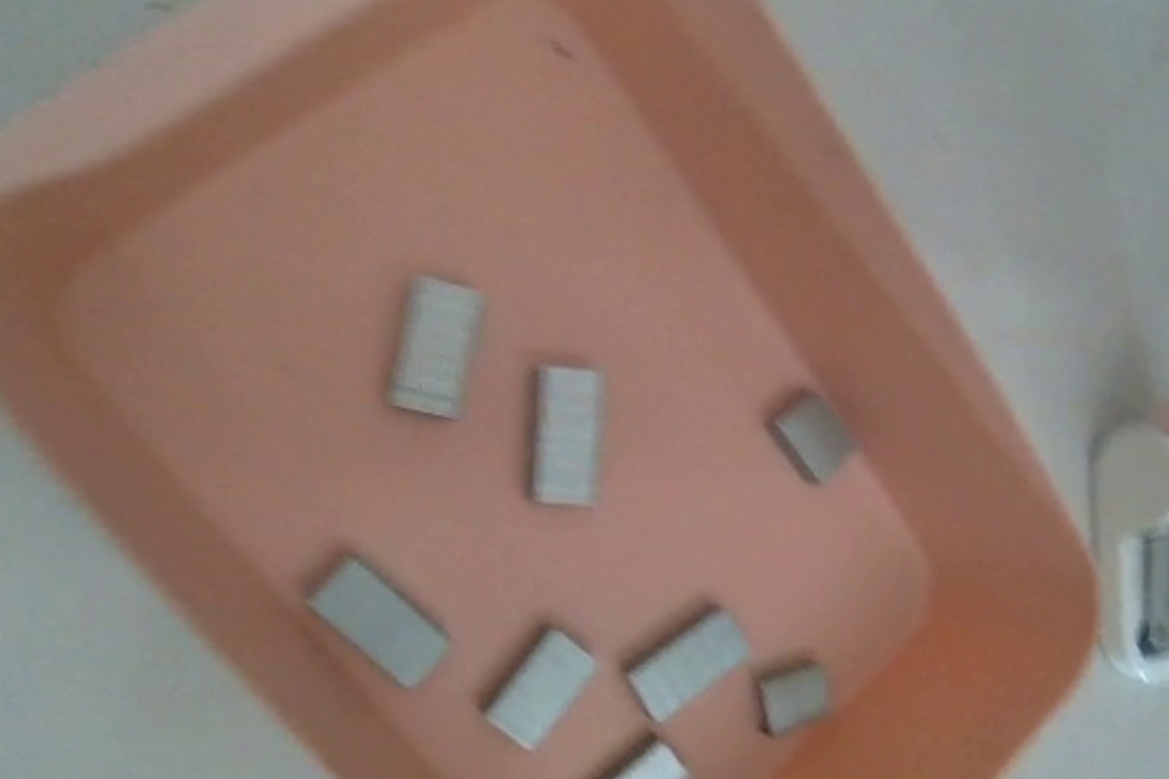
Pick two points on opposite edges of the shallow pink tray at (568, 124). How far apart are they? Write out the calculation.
Physical size ≈ 12.8 cm
Edge pixels: (255, 686), (853, 161)
Size in pixels = √((853 - 255)² + (686 - 161)²) = 796 px
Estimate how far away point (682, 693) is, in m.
0.193
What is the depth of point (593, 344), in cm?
18.7
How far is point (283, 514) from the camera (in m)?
0.170
